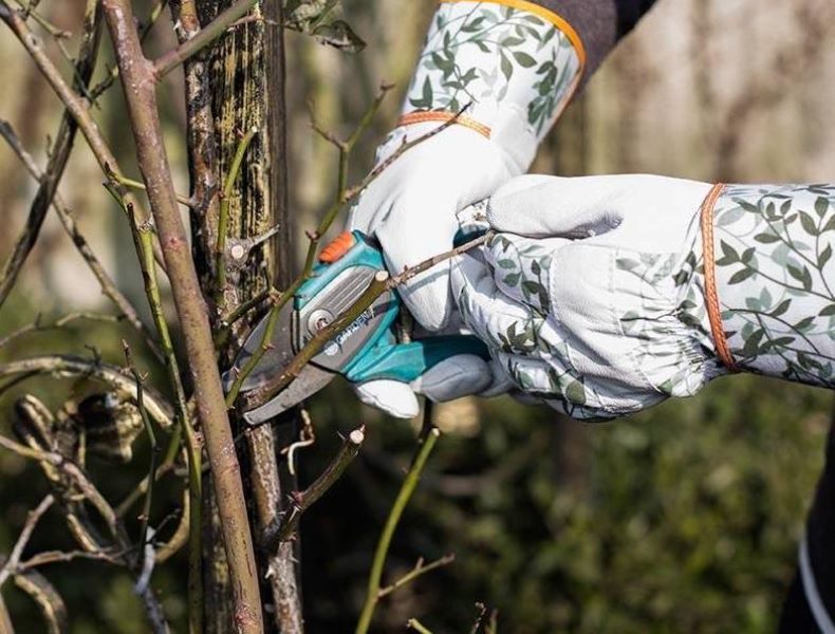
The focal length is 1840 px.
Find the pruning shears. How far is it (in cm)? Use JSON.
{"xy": [348, 346], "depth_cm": 95.1}
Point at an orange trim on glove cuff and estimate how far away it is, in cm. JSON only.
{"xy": [712, 278], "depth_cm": 87.1}
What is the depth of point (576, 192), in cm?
91.4
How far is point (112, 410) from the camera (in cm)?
95.3
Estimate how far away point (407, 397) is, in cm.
97.1
